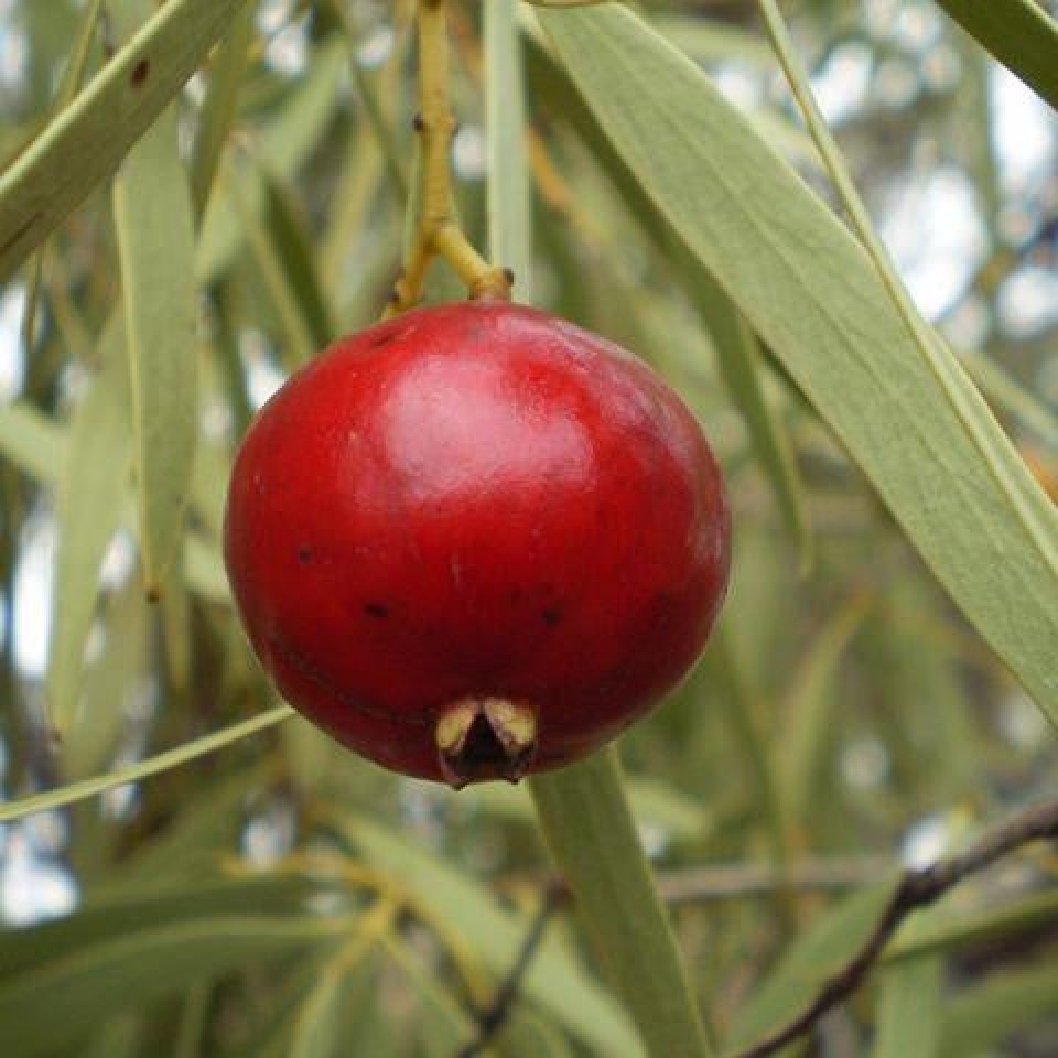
[request] Please identify which of the pale green leaf seen at (87,521) and the quandong fruit seen at (477,541) is nearest the camera. Return JSON.
[reply] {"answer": "quandong fruit"}
[request] How wide is the quandong fruit seen at (477,541), for grasping purposes, in cm? Return JSON.
[reply] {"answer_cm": 2.4}
